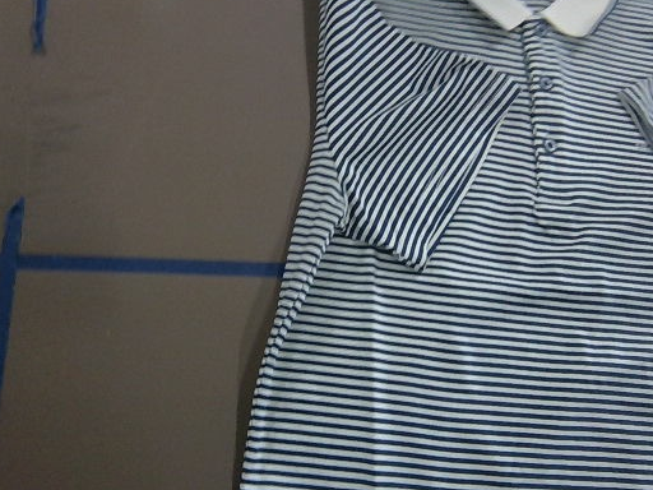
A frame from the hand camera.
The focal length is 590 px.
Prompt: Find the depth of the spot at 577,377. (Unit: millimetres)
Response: 404 millimetres or so.

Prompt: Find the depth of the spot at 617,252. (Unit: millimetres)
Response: 436 millimetres or so.

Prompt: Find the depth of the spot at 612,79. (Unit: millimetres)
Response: 484 millimetres or so.

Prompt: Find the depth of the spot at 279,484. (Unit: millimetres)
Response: 349 millimetres or so.

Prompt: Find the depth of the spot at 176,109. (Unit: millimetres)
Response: 397 millimetres or so.

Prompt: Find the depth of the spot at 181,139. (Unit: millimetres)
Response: 392 millimetres or so.

